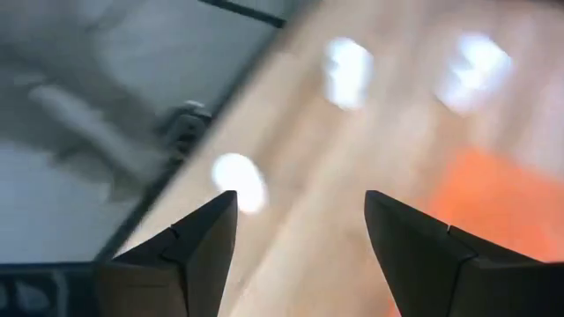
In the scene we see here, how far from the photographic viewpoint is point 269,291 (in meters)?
0.275

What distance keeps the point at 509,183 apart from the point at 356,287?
0.192m

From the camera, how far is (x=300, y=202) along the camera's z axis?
310mm

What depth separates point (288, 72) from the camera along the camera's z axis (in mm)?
393

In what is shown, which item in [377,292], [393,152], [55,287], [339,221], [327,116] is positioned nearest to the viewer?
[55,287]

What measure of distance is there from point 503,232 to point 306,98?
0.835 feet

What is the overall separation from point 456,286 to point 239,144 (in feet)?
1.002

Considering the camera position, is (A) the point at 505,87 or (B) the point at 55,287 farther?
(A) the point at 505,87

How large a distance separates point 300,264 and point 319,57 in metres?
0.274

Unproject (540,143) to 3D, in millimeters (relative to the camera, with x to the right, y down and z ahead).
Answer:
(282, -16, 307)

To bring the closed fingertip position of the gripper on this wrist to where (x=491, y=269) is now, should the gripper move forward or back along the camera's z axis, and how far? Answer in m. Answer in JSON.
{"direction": "back", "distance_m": 0.054}

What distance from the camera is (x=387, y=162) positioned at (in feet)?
1.045

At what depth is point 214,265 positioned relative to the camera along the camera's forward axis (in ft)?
0.249

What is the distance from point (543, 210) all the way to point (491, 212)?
4.8cm

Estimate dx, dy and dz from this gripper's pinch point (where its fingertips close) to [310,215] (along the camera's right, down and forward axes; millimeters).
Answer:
(22, 41, 194)

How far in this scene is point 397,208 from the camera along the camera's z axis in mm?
89

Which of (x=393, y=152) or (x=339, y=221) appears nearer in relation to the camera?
(x=339, y=221)

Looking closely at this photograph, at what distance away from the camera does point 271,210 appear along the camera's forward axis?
310 mm

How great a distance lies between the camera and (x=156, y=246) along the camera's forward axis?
63 millimetres

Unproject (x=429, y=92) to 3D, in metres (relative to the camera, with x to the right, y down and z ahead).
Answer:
(0.185, -0.083, 0.353)

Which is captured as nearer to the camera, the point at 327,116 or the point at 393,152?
the point at 393,152

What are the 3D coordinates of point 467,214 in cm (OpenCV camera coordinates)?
(18.7, 5.5, 28.4)

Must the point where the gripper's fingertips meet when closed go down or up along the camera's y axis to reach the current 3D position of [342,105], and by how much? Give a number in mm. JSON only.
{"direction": "up", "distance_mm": 85}

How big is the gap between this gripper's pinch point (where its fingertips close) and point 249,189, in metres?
0.153

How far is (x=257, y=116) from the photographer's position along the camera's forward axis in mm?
367

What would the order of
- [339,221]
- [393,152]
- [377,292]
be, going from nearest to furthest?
[377,292]
[339,221]
[393,152]
